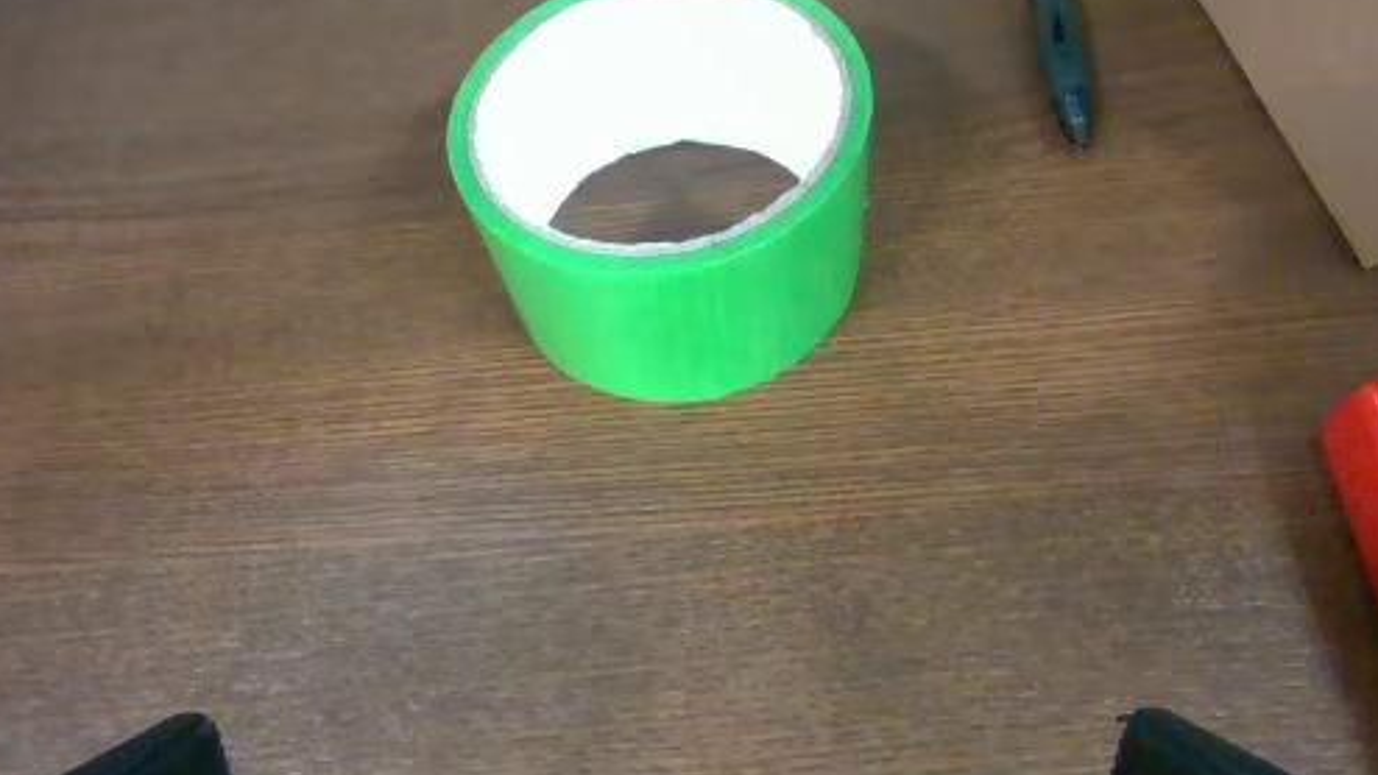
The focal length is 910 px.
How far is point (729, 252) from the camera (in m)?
0.17
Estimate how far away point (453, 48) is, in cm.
27.8
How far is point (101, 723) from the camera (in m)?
0.19
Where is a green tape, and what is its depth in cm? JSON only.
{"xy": [684, 321], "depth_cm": 18.3}
